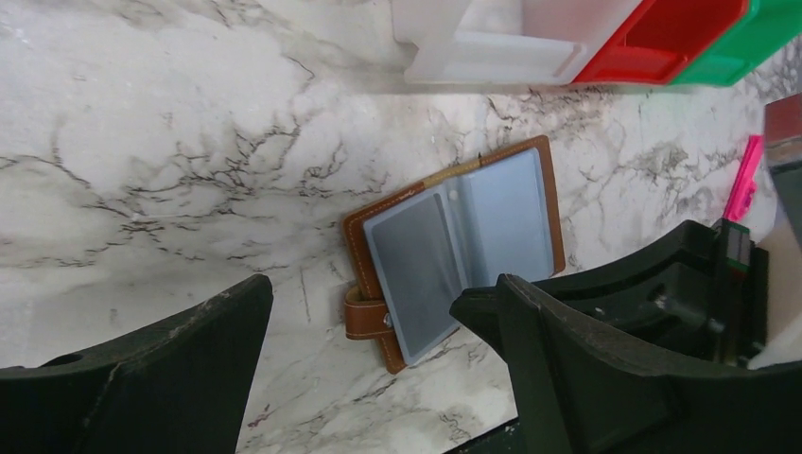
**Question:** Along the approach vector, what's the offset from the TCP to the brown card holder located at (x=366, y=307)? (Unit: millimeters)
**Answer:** 31

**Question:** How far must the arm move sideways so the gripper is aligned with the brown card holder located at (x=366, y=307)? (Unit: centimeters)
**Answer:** left 1.3

